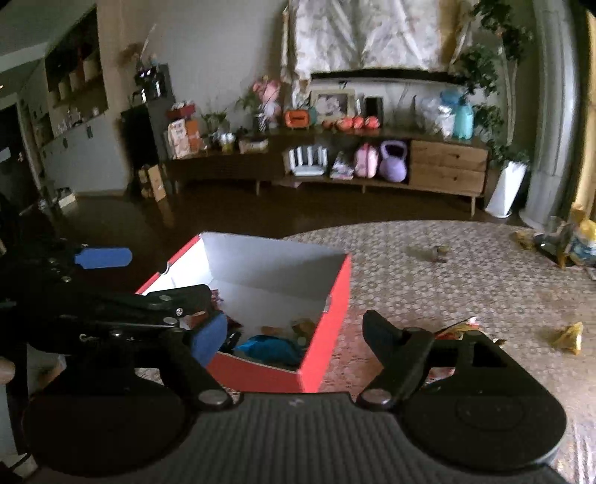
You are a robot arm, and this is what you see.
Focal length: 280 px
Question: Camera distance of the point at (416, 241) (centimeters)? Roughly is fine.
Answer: That's 59 cm.

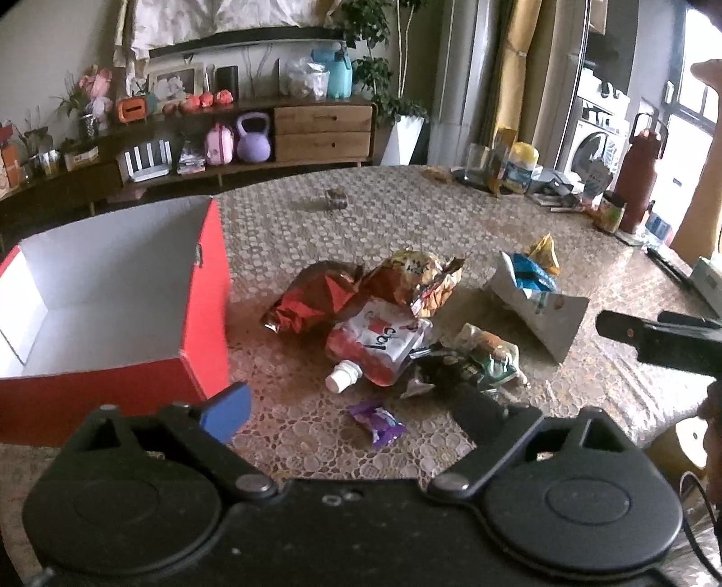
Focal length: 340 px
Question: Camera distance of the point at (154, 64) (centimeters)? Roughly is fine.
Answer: That's 126 cm.

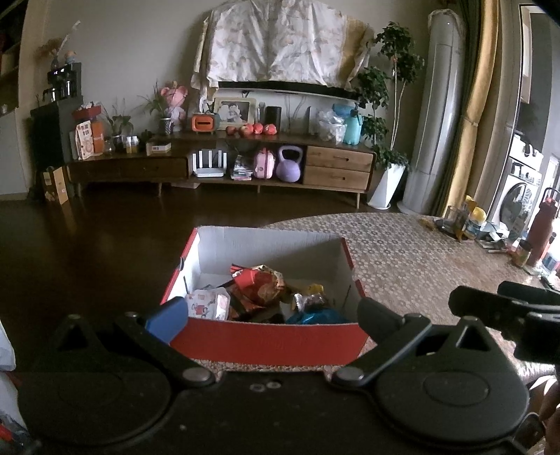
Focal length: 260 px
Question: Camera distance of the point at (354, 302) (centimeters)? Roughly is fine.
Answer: That's 38 cm.

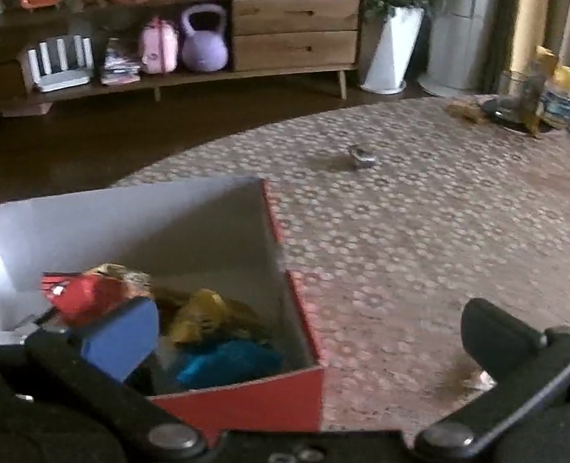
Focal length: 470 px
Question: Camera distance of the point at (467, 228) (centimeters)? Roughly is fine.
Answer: That's 54 cm.

